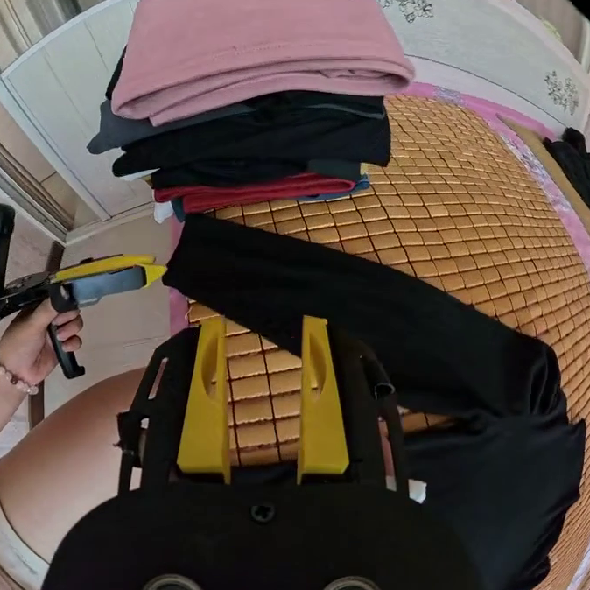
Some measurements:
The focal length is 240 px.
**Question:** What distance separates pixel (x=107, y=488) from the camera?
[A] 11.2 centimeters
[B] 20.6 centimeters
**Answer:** [A]

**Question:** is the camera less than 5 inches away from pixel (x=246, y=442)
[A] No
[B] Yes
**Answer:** [A]

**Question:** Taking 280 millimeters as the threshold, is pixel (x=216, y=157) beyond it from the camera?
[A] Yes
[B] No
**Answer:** [B]

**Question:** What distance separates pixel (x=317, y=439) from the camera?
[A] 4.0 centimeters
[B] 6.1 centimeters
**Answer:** [B]

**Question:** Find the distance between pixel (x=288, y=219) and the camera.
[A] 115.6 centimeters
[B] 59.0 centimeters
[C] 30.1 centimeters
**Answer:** [C]

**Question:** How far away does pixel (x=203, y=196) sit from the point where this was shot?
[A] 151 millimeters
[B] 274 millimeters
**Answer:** [B]

